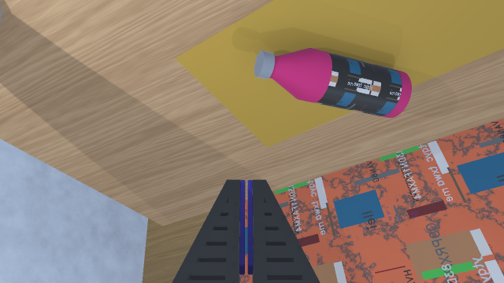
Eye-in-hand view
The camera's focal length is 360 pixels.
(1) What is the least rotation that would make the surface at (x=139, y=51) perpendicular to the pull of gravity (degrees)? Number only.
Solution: 0
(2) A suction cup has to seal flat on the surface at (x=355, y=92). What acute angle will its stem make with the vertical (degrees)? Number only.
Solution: 24
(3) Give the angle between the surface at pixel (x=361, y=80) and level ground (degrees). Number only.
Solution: 52
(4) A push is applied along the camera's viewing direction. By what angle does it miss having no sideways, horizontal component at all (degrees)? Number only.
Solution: 53
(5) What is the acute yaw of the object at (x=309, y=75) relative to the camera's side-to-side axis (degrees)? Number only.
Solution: 20
